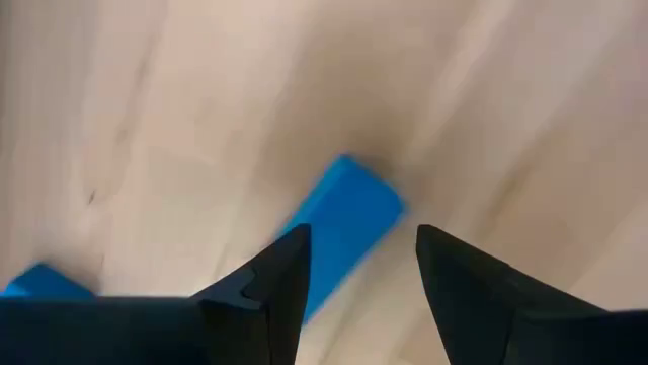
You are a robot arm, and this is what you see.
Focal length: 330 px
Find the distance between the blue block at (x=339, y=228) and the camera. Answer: The camera is 12.2 cm from the blue block at (x=339, y=228).
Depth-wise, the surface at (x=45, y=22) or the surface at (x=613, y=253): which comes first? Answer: The surface at (x=45, y=22) is the nearer one.
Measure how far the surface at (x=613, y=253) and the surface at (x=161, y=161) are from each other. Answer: 18.3 cm
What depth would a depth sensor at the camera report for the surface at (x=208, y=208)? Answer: Its depth is about 13.1 cm.
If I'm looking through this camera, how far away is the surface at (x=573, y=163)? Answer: The depth is 11.9 cm.
